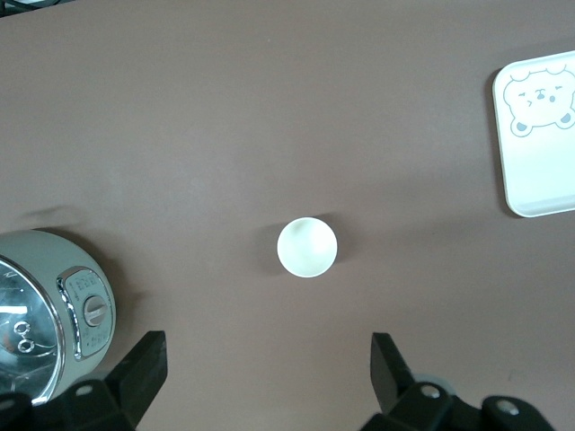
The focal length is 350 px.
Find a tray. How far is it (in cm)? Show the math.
Position in the image: (534, 90)
Opposite edges: (534, 59), (534, 216)
Size in pixels = 216 - 59 = 157 px
Real size ≈ 22.3 cm
Depth = focal length · real size / size in pixels = 350 · 22.3 / 157 = 49.7 cm
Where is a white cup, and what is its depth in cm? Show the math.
Position in the image: (306, 241)
Opposite edges: (278, 247), (336, 247)
Size in pixels = 336 - 278 = 58 px
Real size ≈ 7.6 cm
Depth = focal length · real size / size in pixels = 350 · 7.6 / 58 = 45.9 cm
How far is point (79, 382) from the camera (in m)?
0.106
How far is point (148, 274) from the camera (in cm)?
54.2
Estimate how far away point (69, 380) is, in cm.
44.7
